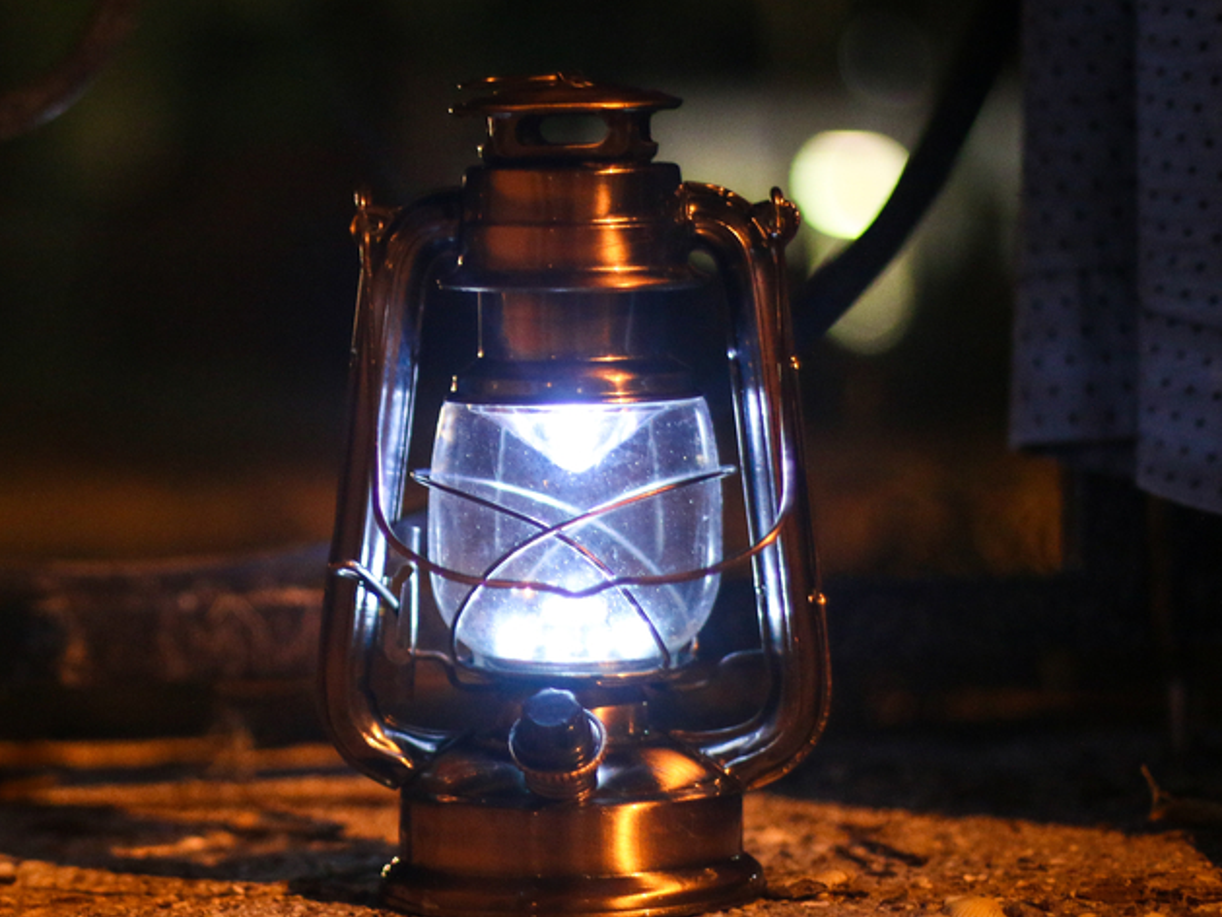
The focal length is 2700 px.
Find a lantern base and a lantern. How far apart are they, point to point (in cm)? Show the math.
Lantern base: at (572, 859), depth ~ 77.3 cm
Lantern: at (572, 525), depth ~ 77.8 cm
Offset across the image ~ 9.5 cm
Depth offset = 77.8 - 77.3 = 0.5 cm
Straight-line distance = sqrt(offset across the image**2 + depth offset**2) = sqrt(9.5**2 + 0.5**2) = 9.5 cm
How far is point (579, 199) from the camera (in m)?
0.77
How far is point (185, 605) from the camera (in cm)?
92.1
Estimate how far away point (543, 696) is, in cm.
77.8
